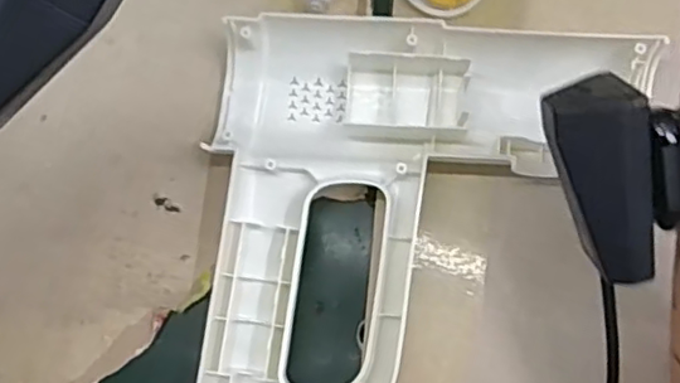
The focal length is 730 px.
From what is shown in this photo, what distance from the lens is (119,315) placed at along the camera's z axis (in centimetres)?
35.6

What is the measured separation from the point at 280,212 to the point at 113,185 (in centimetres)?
8.6

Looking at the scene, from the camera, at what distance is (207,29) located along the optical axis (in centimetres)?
37.0

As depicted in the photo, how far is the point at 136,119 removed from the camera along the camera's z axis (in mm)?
369

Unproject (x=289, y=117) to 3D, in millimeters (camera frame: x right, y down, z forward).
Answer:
(-24, -36, 360)

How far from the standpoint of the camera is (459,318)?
0.339 meters

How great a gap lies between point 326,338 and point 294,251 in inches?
1.98

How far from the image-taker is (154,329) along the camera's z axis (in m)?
0.350

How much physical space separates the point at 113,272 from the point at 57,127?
79 millimetres

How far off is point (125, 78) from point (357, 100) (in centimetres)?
11.7

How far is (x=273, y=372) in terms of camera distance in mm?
320

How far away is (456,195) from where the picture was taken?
351 mm

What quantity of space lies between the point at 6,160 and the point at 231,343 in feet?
0.477

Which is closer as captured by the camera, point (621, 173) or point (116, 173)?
point (621, 173)

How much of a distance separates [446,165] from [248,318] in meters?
0.114

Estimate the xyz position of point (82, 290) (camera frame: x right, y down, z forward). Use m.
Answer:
(-0.123, 0.047, 0.360)

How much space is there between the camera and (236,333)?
0.339 metres

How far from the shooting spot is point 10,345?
36.1cm

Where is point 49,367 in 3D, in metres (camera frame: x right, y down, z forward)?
(-0.136, 0.083, 0.357)

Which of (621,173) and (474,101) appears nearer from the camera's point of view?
(621,173)
